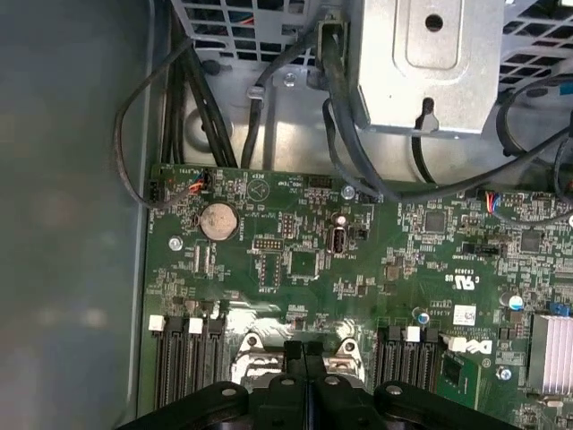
### quick check: pixel column 263, row 27 or pixel column 303, row 330 closer to cam?
pixel column 263, row 27

### Please report the distance between the lens and pixel column 557, row 212. Measure in cm.
20.6

### Is the gap between the camera and pixel column 466, row 279 smaller than 36 centimeters?
Yes.

### How far are pixel column 263, row 27 and pixel column 523, row 150 from each other (cm)?
15.0

